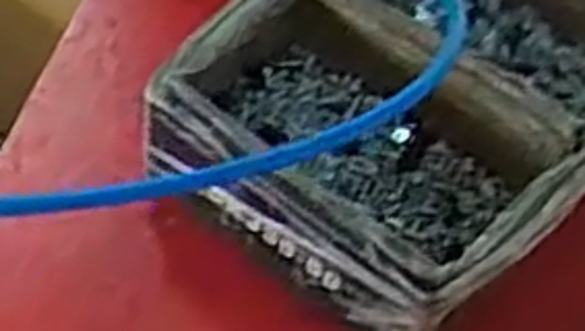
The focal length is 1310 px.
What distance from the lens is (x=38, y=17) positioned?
3.048ft

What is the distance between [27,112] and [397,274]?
0.779 ft

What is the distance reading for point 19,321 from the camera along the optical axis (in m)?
0.613

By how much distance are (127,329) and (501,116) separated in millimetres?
204

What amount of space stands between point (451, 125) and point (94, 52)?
0.204m

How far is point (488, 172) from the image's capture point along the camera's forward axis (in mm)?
669

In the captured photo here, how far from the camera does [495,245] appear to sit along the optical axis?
0.589 metres

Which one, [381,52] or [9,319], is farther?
[381,52]

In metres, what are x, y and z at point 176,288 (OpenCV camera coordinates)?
(-0.056, 0.060, 0.632)

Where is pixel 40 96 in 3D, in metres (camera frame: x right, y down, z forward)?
(-0.137, -0.038, 0.703)

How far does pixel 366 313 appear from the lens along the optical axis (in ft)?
1.965

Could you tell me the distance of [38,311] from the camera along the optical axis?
24.31 inches

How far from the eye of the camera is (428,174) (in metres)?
0.668

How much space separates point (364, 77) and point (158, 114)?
126 mm

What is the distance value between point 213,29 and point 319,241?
13.3cm

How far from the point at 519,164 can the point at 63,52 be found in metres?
0.256

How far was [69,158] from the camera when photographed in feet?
2.225

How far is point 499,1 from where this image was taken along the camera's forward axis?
0.753 metres

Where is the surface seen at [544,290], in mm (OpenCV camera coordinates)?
(127, 63, 672)
